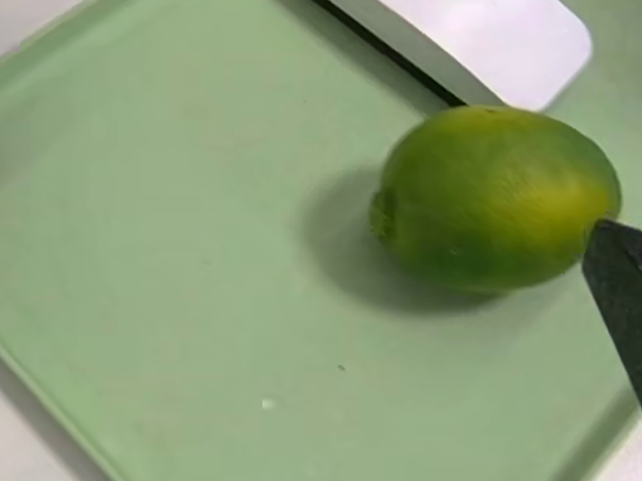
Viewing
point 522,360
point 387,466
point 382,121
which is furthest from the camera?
point 382,121

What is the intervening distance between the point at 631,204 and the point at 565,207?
0.302ft

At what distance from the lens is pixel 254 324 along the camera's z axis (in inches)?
11.69

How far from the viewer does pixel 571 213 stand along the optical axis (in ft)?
0.91

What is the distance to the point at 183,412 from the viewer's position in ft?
0.91

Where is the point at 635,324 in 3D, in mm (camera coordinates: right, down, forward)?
(41, 11, 113)

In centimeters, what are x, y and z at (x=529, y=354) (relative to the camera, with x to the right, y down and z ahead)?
(7.6, 4.3, 31.3)

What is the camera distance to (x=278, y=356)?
29.3cm

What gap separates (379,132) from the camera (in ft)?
1.13

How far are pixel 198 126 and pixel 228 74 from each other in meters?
0.03

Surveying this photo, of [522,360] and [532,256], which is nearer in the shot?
[532,256]

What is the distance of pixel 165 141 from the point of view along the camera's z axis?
32.4cm

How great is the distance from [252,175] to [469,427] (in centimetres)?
12.6

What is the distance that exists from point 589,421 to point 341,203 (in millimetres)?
122

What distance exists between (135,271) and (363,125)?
11.5cm

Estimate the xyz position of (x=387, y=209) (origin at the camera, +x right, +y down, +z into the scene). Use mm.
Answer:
(22, -10, 286)

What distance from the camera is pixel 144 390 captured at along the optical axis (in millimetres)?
278

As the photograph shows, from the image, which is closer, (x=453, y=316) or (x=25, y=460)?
(x=25, y=460)

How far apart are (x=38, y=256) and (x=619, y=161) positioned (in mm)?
243

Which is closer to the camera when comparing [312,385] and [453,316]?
[312,385]

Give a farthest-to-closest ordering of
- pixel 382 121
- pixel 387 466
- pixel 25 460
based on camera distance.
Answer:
pixel 382 121 > pixel 387 466 > pixel 25 460

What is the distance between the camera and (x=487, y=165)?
0.889ft

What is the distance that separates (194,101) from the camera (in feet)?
1.10
